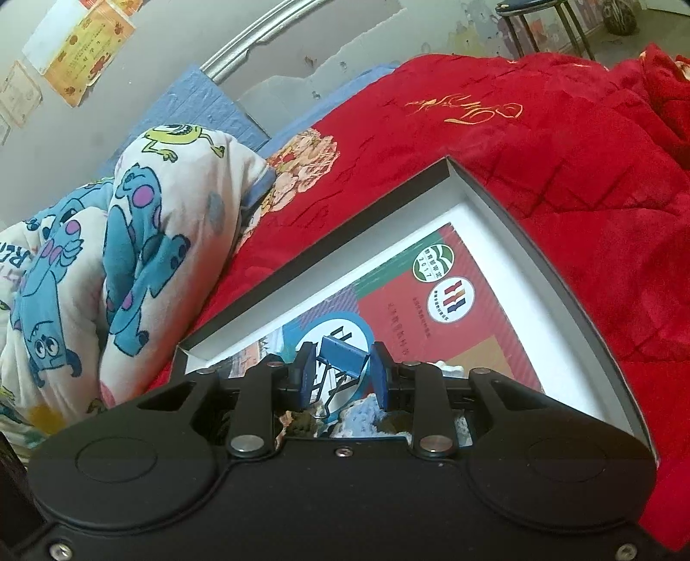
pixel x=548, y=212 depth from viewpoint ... 17 cm
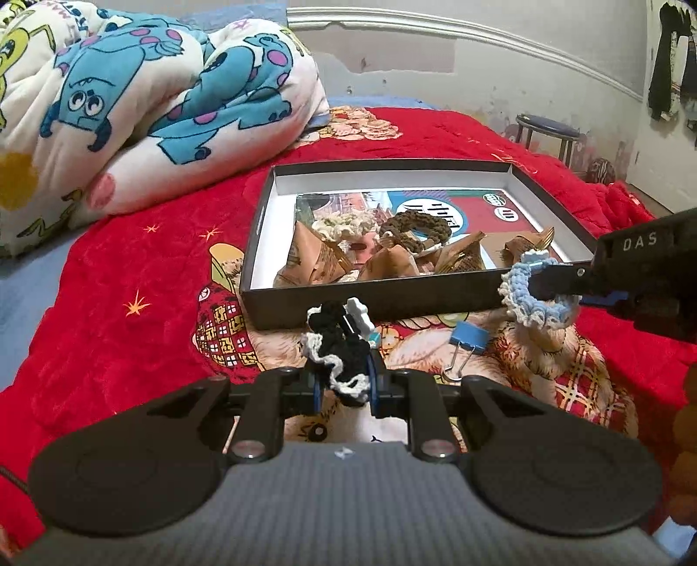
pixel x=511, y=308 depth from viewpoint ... 19 cm
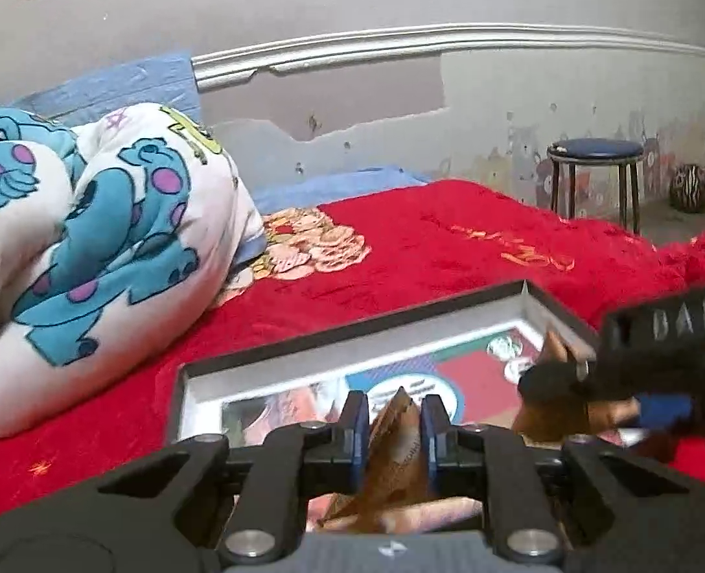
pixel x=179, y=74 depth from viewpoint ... 110 cm
